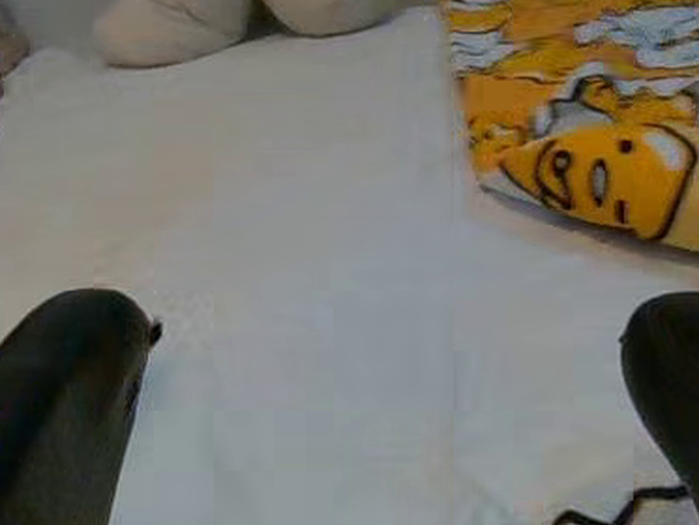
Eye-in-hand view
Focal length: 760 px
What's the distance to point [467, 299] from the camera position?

Its depth is about 0.448 metres.

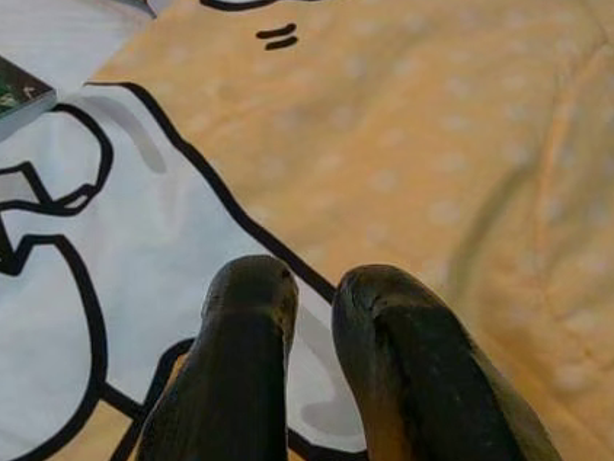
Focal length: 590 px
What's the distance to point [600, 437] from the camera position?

Its depth is about 0.231 metres.

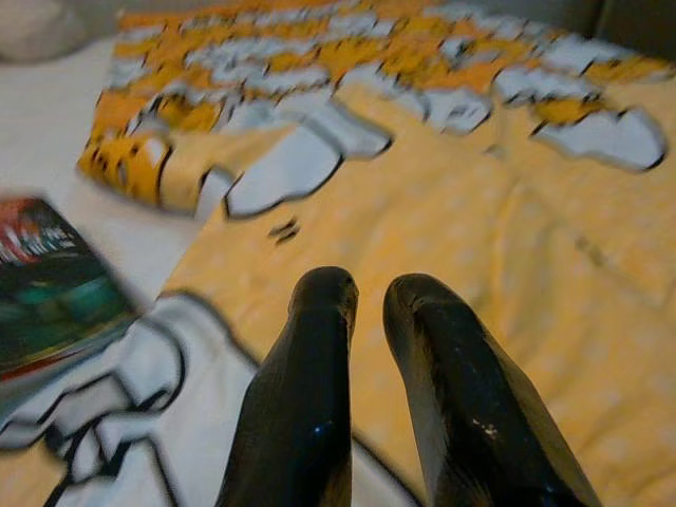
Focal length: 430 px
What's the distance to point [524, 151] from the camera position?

Its depth is about 0.433 metres.

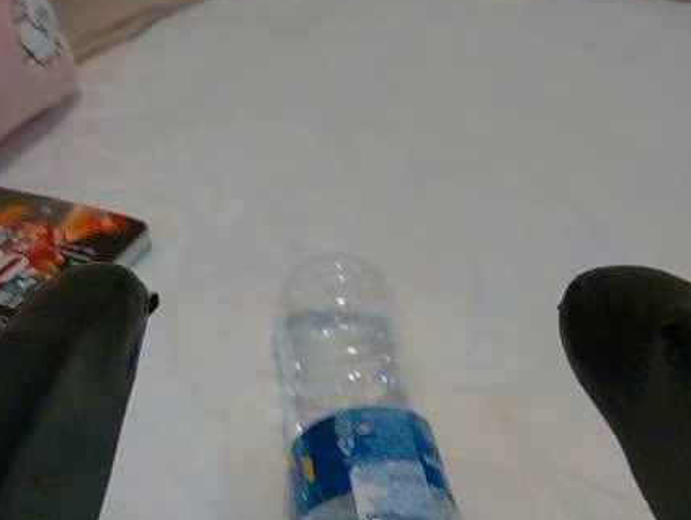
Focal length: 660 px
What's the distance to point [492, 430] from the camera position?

Its depth is about 0.313 metres.

